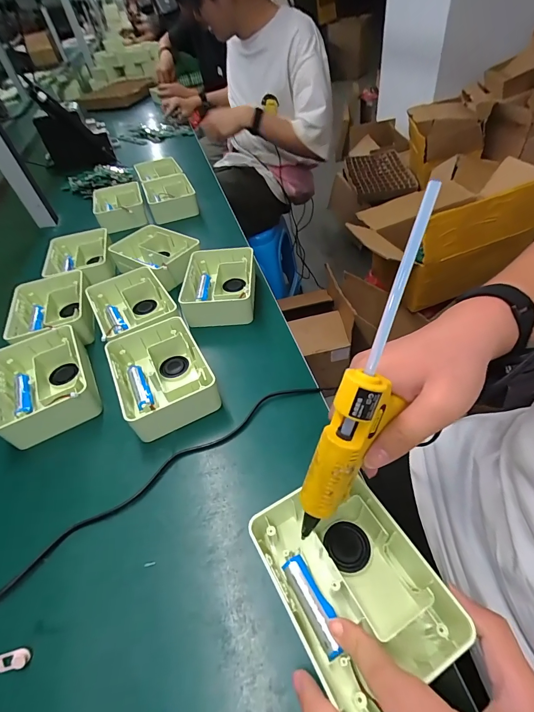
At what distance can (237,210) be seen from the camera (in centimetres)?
118.3

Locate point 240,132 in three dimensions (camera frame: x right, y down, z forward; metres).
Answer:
(-0.079, -0.665, 1.022)

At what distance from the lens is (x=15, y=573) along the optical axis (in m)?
0.32

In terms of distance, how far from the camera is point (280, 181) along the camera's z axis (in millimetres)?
1169

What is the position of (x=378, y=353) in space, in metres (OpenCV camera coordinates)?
(0.075, -0.002, 0.233)

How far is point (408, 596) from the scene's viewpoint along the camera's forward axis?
0.870 ft

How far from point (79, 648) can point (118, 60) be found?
2580 mm

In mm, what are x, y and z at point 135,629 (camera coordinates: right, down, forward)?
(-107, 222, 280)

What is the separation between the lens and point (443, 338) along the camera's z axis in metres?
0.28

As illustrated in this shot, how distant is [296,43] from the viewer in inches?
36.00

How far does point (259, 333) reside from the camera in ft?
1.68

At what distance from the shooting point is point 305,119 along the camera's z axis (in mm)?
989

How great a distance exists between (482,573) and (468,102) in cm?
182.6

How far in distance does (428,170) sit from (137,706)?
1.76 meters

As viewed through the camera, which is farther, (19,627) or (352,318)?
(352,318)

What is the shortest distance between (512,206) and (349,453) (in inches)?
35.73

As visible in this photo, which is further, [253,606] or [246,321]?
[246,321]

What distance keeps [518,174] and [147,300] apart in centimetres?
113.3

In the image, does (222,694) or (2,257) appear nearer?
(222,694)

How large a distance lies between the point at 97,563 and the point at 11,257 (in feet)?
2.73

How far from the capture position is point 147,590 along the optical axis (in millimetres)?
296

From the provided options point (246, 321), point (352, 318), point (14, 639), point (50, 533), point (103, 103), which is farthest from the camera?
point (103, 103)

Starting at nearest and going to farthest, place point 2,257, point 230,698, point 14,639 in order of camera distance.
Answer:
point 230,698, point 14,639, point 2,257
